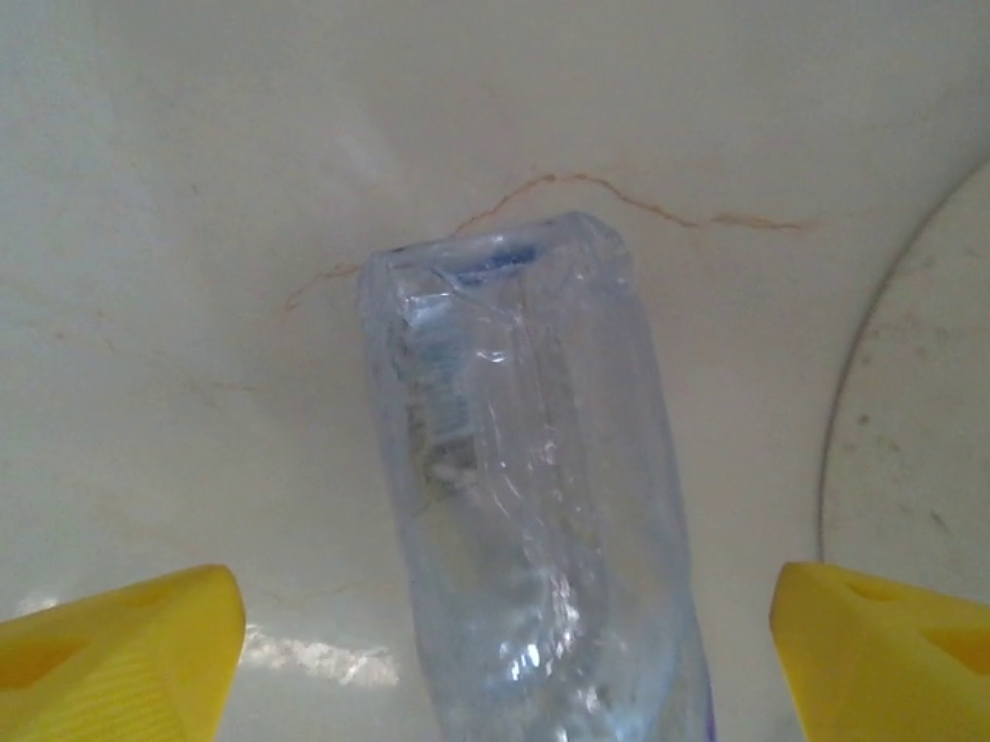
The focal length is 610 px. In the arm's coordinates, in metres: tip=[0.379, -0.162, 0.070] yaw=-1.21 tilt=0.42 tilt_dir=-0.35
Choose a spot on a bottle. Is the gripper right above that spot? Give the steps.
Bottle: pixel (559, 622)
Spot straight below the gripper: (445, 495)
Offset right in the picture ≈ 0.009 m
Offset up in the picture ≈ -0.005 m
Picture right, in the arm's axes = (cos(yaw), sin(yaw)) = (cos(-1.21), sin(-1.21)) = (0.353, -0.936)
Picture up, in the arm's axes = (-sin(yaw), cos(yaw)) = (0.936, 0.353)
Move = offset right * picture right + offset up * picture up = 0.009 * (0.353, -0.936) + (-0.005) * (0.936, 0.353) = (-0.002, -0.010) m
Target = tip + move = (0.379, -0.162) + (-0.002, -0.010) = (0.377, -0.172) m
Distance to move = sqrt((-0.002)^2 + (-0.010)^2) = 0.010 m
Lined up (within 0.02 m)? 0.010 < 0.02, so yes
